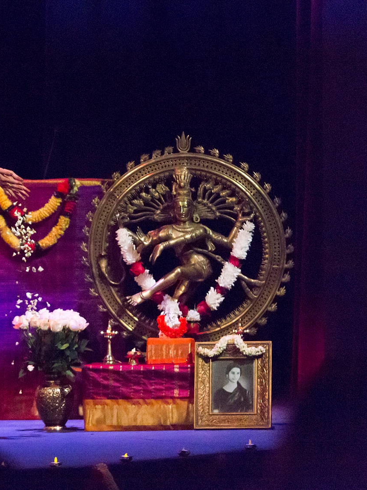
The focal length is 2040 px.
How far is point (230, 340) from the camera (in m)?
10.821
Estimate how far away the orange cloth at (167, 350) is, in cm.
1125.9
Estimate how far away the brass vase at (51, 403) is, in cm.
1097.9
